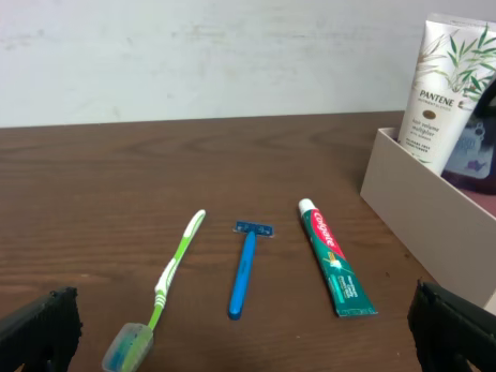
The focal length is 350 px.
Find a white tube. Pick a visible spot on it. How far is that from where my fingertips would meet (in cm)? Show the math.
Where the fingertips would meet: pixel (235, 302), depth ≈ 9.5 cm
White tube: pixel (465, 44), depth ≈ 29.2 cm
Ahead = object depth - fingertip depth = 29.2 - 9.5 = 19.7 cm
Right of the fingertips ≈ 19.3 cm
Down from the fingertips ≈ -14.8 cm
Distance = √(ahead² + right² + down²) = √(19.7² + 19.3² + (-14.8)²) = 31.3 cm
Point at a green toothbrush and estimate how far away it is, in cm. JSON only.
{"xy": [132, 344], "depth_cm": 24.6}
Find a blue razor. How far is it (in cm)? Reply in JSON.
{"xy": [253, 228], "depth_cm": 36.5}
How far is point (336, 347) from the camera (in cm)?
26.4
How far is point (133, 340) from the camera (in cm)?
24.9
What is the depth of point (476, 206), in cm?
27.7
